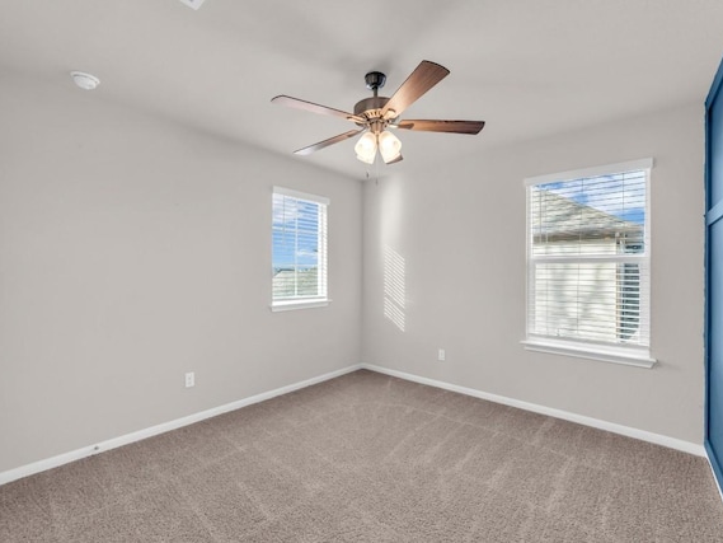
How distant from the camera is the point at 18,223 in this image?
92.5 inches

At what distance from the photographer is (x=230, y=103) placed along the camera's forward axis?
8.93ft

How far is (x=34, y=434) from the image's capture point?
95.5 inches

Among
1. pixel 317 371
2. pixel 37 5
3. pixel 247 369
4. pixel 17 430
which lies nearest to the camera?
pixel 37 5

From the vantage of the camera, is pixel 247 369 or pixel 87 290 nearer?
pixel 87 290

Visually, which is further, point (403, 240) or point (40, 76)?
point (403, 240)

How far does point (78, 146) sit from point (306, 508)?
2668 mm

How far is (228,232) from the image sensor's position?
11.3 ft

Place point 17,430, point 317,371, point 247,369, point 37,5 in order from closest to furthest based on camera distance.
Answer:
point 37,5 < point 17,430 < point 247,369 < point 317,371

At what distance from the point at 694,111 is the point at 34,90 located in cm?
430

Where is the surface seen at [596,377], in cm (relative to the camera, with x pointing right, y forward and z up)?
(189, 311, -85)

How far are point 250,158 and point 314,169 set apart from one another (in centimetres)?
81

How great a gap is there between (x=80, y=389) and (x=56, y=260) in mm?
875

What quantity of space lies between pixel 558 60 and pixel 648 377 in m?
2.33

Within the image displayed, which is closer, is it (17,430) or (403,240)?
(17,430)

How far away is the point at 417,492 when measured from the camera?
2235 mm

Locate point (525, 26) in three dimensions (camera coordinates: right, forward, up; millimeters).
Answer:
(789, 1867, 1180)

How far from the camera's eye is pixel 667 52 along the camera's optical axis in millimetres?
2072

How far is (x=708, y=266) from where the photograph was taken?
2.54 meters

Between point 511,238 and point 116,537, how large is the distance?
11.3ft

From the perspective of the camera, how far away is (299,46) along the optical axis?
2.04 metres

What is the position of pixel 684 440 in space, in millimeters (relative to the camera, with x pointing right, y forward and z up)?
(2269, 2721, -1187)

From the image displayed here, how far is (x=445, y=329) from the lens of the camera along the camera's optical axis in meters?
4.09
